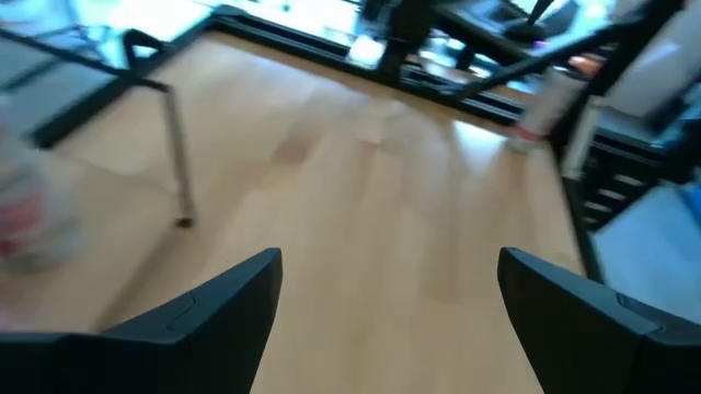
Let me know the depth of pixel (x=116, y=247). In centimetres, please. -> Around 32.3 centimetres
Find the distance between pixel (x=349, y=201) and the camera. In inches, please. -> Around 19.1 inches
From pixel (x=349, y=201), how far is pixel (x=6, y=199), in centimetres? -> Around 33.7 centimetres
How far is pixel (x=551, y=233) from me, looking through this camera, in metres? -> Around 0.533 metres
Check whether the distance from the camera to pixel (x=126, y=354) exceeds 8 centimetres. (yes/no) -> No
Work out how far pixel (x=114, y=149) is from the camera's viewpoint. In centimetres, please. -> Around 45.1 centimetres
